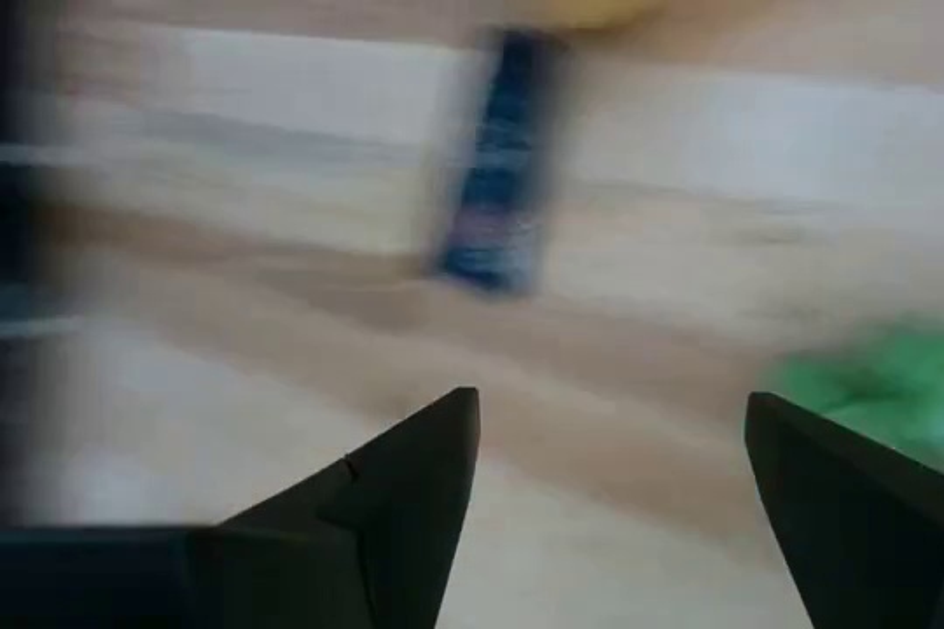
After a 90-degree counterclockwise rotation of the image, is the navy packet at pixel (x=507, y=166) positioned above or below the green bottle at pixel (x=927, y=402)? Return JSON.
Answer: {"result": "below"}
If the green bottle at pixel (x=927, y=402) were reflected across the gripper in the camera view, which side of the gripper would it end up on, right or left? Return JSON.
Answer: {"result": "left"}
